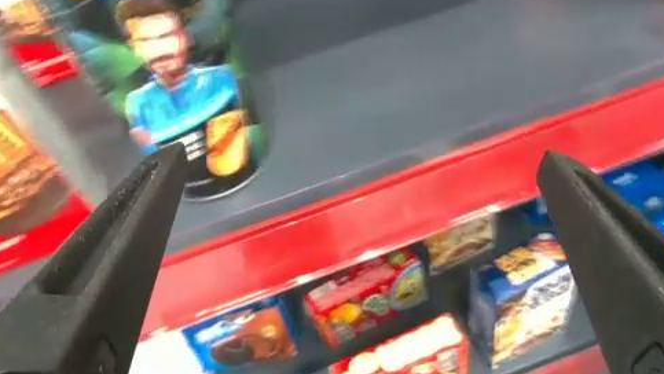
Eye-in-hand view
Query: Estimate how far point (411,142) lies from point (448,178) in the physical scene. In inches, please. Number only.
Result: 1.1
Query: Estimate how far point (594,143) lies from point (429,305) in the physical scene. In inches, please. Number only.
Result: 15.8
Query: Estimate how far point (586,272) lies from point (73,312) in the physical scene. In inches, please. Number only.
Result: 4.1
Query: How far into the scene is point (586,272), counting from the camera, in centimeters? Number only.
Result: 10.1
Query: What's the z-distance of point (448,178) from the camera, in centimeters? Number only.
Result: 23.5
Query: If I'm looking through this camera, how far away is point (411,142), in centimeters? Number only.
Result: 23.6
